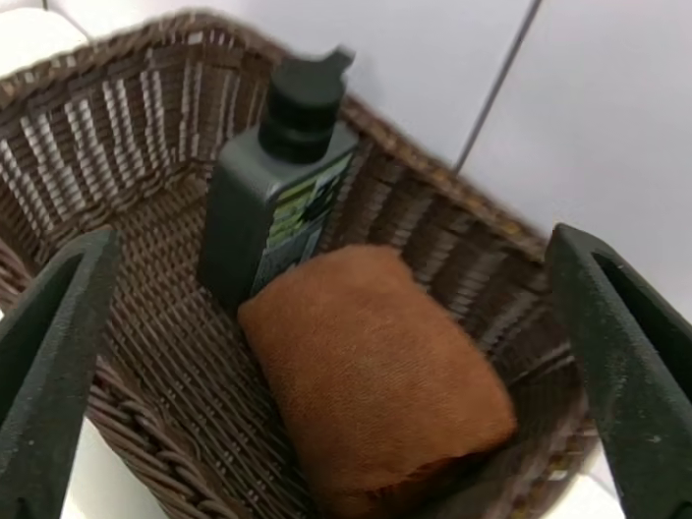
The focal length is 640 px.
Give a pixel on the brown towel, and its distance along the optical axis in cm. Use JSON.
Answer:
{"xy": [376, 376], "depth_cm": 25.7}

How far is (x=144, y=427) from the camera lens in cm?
20.4

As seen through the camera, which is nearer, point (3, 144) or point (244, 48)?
point (3, 144)

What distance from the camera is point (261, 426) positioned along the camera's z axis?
307 millimetres

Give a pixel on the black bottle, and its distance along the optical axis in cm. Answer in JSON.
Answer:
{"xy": [275, 200], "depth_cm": 27.0}

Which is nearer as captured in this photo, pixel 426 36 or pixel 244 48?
pixel 426 36

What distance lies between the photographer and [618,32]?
0.24 m

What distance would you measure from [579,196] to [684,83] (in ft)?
0.20

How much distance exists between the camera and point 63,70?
1.006ft

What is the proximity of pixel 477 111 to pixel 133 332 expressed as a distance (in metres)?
0.20

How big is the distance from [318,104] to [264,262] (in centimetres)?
8.6

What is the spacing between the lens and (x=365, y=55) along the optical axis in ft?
1.07

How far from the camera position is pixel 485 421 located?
10.08 inches

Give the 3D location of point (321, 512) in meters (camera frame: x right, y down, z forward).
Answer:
(-0.011, 0.109, 0.272)

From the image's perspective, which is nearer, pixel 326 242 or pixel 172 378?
pixel 172 378

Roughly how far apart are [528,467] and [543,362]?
0.09 m

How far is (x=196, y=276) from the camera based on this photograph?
0.34 m

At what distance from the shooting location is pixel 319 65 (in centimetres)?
26.9

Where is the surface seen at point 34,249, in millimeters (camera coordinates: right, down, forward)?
(-168, -6, 327)
